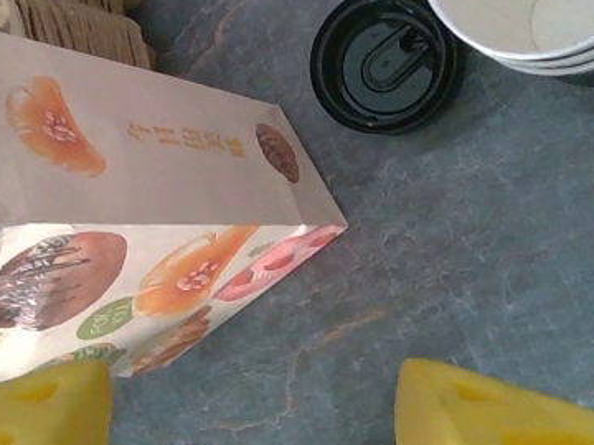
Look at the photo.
Prompt: Does the lid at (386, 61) appear to the left or to the right of the paper bag at (101, 210) in the frame?
Response: right

Prompt: Starting at the paper bag at (101, 210) in the picture, would you move down or up to reach the lid?
Response: up

